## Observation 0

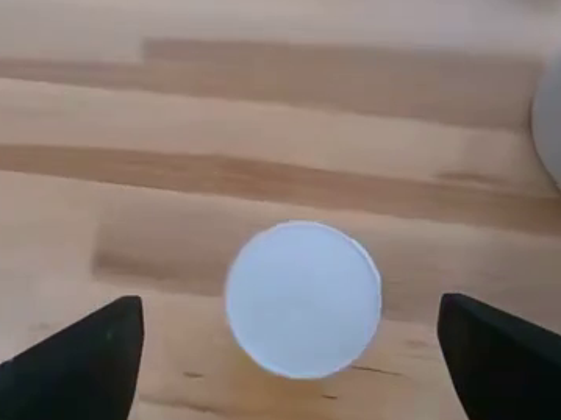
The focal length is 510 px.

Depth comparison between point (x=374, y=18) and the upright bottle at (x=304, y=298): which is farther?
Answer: Point (x=374, y=18).
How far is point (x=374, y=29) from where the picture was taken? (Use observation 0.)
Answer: About 24.5 cm.
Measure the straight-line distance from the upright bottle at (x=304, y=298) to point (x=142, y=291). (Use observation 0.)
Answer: About 10.1 cm.
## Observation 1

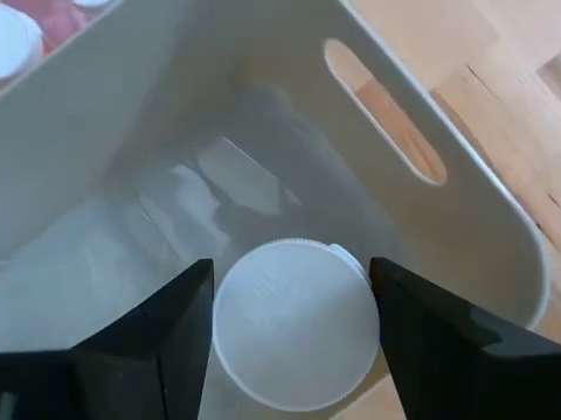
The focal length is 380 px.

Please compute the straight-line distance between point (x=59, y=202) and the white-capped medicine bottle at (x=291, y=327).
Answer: About 13.2 cm.
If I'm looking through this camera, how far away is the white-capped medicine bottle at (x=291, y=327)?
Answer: About 9.5 cm.
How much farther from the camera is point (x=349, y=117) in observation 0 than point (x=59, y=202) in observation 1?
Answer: 6.7 cm.
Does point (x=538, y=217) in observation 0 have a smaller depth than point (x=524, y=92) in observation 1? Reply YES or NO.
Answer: NO.
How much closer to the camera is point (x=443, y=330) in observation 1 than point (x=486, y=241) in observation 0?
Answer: 15.3 cm.
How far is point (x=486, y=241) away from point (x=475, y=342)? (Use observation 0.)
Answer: About 14.3 cm.
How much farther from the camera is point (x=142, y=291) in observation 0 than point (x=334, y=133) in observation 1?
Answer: 3.3 cm.
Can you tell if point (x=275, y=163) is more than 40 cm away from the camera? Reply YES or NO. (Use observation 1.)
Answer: NO.
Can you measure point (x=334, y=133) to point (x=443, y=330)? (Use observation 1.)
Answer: About 12.8 cm.
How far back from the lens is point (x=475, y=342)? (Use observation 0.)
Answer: About 9.2 cm.
